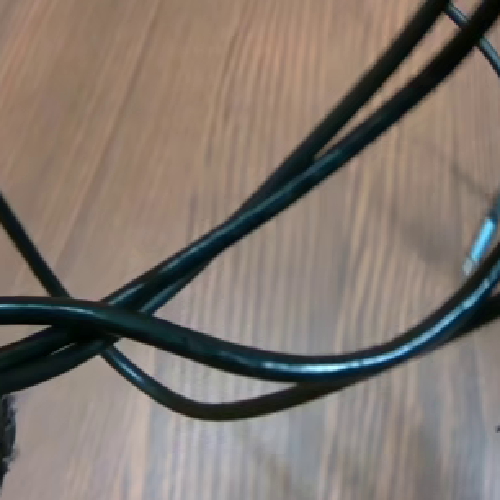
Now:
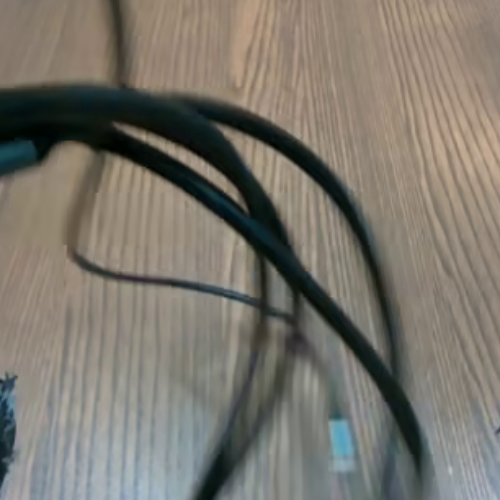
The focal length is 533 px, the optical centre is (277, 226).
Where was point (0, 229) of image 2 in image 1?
[133, 108]
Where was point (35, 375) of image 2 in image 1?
[163, 248]
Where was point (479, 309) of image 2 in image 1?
out of view
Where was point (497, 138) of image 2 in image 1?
out of view
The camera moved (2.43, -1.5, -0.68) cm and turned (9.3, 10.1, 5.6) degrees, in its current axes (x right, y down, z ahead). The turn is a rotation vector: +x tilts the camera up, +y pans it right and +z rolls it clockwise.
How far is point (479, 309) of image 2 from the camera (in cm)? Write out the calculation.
Match in image 1: out of view, so can't triangulate
Depth by eye ≈ 38.2 cm
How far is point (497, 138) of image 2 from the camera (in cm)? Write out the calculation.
Match in image 1: out of view, so can't triangulate
Depth by eye ≈ 47.9 cm
